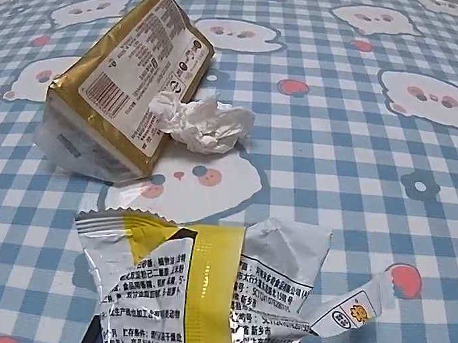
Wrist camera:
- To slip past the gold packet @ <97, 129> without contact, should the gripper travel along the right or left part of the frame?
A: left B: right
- B
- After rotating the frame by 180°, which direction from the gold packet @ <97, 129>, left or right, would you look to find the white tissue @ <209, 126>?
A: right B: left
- B
